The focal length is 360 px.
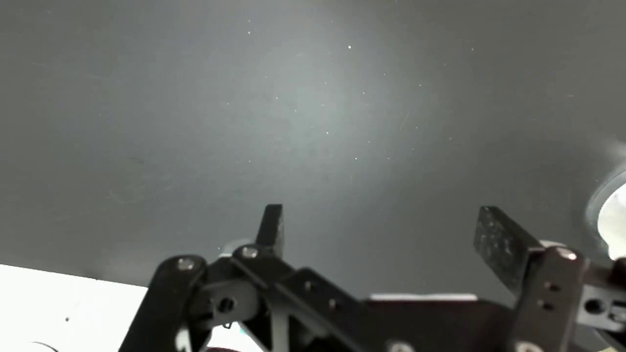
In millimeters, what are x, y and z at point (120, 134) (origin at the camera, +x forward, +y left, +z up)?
(502, 272, 61)

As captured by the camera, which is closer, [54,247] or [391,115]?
[391,115]

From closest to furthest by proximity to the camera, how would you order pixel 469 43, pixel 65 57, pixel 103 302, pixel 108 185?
pixel 469 43 < pixel 65 57 < pixel 108 185 < pixel 103 302

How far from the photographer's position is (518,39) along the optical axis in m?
0.414

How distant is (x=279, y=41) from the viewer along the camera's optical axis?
16.84 inches

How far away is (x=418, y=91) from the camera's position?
45.1cm

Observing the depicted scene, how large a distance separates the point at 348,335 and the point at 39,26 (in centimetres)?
53.8

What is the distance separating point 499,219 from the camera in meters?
0.141

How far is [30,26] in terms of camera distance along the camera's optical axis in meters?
0.433

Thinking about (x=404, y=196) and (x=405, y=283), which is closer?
(x=404, y=196)

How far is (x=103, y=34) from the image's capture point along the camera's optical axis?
0.433 metres

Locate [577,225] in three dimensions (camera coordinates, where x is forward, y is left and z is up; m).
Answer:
(0.543, -0.396, -0.072)

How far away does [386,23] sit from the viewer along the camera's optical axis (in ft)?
1.352

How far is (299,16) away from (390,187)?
262mm

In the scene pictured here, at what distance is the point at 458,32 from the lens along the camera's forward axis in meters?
0.413

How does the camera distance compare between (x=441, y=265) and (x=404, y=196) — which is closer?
(x=404, y=196)

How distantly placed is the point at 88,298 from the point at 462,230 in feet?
2.230

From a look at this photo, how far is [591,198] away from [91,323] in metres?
0.893

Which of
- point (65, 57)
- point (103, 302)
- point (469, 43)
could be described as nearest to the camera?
point (469, 43)

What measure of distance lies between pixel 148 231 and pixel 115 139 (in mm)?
166

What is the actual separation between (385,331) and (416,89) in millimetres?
418

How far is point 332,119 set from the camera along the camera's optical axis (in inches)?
18.72

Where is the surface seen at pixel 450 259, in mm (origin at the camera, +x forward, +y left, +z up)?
(591, -223, -135)
